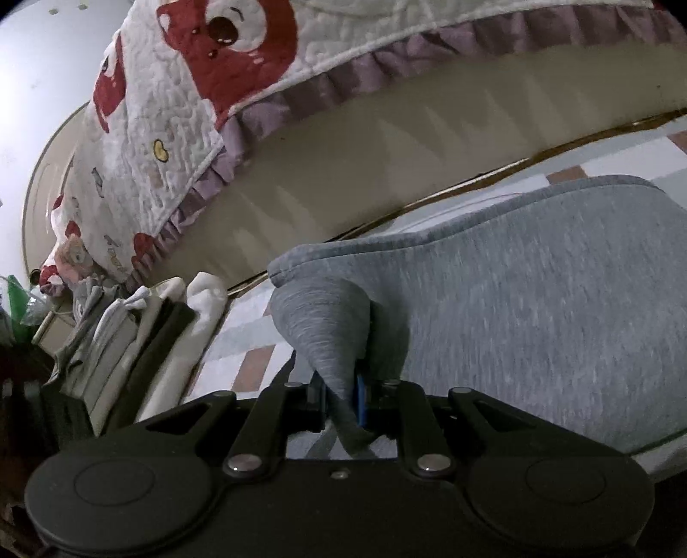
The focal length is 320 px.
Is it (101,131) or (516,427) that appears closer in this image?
(516,427)

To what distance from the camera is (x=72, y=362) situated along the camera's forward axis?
0.37m

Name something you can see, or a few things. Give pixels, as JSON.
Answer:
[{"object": "grey garment", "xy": [537, 322]}]

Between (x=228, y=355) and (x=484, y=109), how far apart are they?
1.626ft

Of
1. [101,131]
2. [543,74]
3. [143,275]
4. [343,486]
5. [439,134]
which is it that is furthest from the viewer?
[143,275]

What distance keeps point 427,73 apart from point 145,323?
0.57 m

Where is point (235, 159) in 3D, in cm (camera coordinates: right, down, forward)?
(-15.1, -20.6, 41.8)

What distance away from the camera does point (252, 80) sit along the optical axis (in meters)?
0.30

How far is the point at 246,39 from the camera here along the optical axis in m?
0.27

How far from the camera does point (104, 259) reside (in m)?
0.76

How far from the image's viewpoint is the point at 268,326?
45.7 cm

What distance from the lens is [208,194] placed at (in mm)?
482

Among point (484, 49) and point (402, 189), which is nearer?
point (484, 49)

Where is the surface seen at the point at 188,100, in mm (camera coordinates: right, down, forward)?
(-216, -288, 357)

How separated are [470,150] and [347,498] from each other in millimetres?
389

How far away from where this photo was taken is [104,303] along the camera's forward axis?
447 mm

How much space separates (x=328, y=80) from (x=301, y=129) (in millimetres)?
86

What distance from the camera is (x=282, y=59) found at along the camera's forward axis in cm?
28.8
